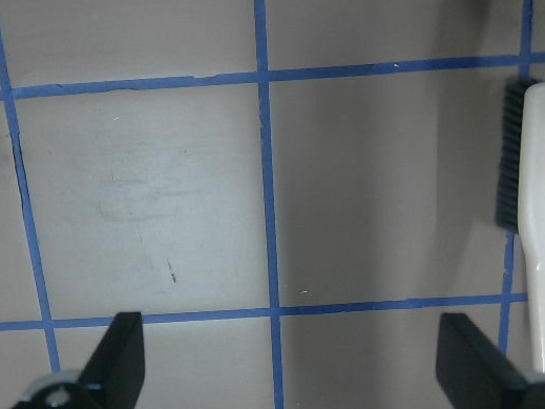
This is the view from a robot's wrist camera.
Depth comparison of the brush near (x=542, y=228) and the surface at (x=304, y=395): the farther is the surface at (x=304, y=395).
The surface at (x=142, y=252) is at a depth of 49 cm.
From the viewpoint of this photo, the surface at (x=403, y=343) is 52 cm away.
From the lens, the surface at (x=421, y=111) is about 46 cm away.
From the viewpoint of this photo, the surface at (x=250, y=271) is 50 cm away.
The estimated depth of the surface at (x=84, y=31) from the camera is 43 cm.
